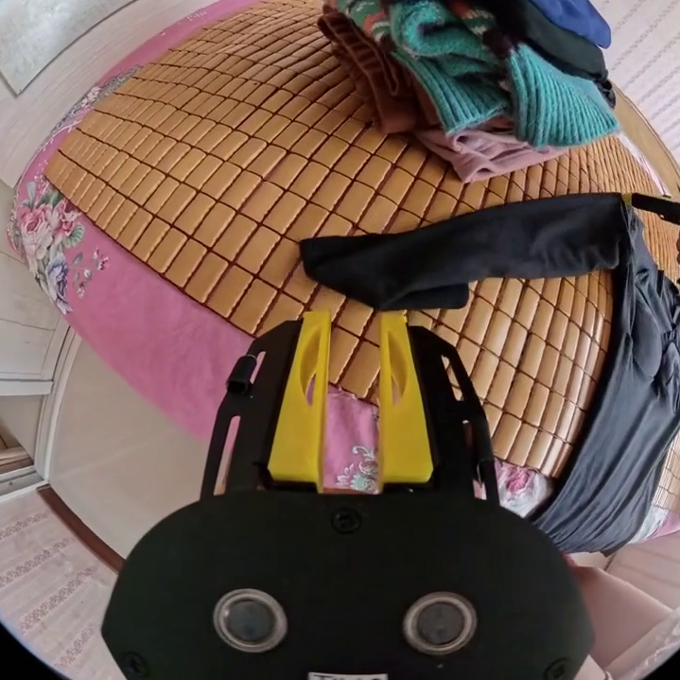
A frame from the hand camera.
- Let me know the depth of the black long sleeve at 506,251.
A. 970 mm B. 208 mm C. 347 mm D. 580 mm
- B. 208 mm
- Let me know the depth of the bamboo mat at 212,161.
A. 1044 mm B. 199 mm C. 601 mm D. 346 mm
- B. 199 mm
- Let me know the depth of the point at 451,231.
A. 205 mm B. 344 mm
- A. 205 mm
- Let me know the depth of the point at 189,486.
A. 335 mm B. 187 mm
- B. 187 mm
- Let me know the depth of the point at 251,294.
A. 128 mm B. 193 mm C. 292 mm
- B. 193 mm
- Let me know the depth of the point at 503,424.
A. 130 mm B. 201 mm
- B. 201 mm
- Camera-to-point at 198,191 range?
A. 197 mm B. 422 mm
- A. 197 mm
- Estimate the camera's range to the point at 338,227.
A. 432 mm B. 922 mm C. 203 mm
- C. 203 mm
